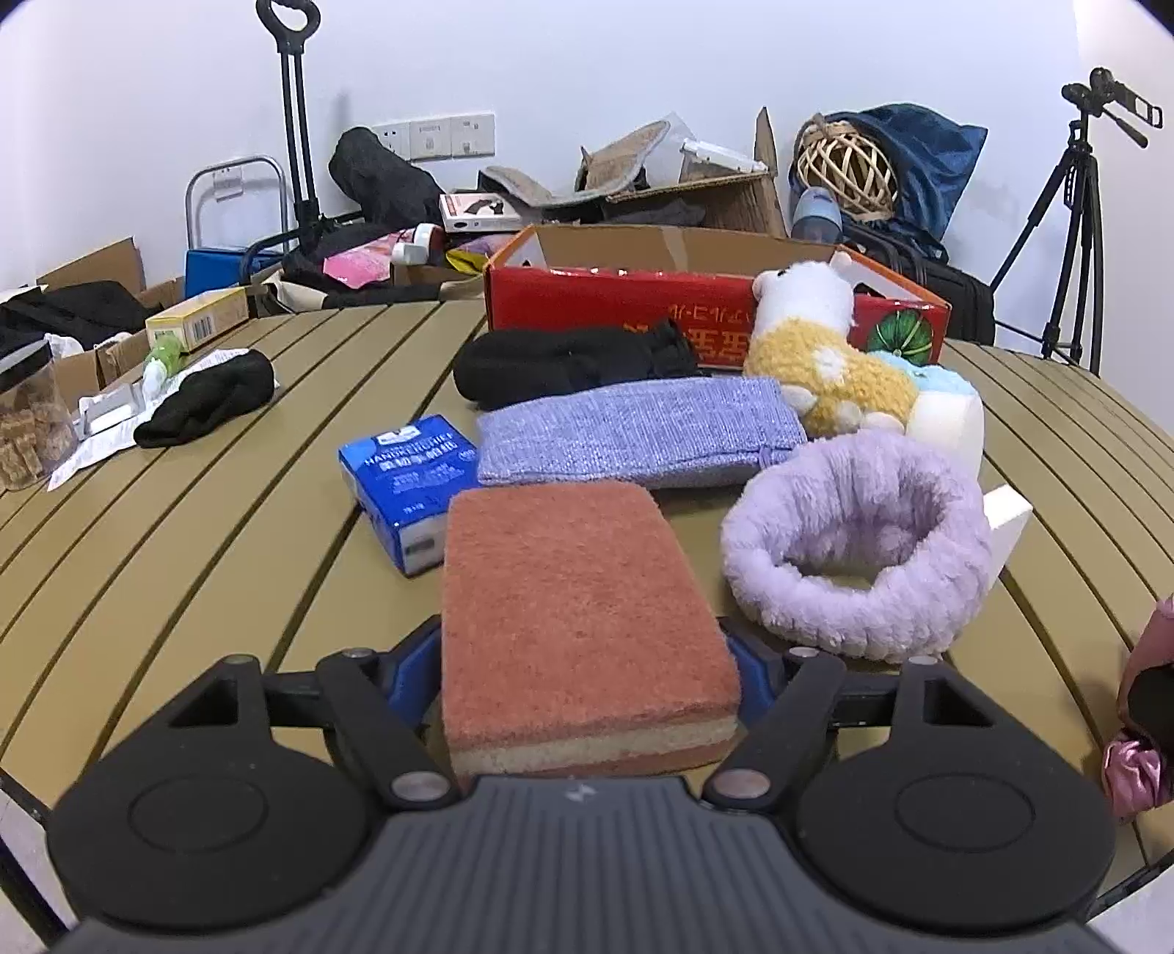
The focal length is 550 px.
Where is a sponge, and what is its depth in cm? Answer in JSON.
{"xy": [585, 654], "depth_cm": 12.0}
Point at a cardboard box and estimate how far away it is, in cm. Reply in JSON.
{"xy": [560, 276], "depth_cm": 32.4}
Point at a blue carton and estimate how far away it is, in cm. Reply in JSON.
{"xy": [405, 475], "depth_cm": 21.0}
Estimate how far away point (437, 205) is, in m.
0.69
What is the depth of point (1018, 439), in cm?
30.2
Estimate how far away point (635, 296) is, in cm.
32.9
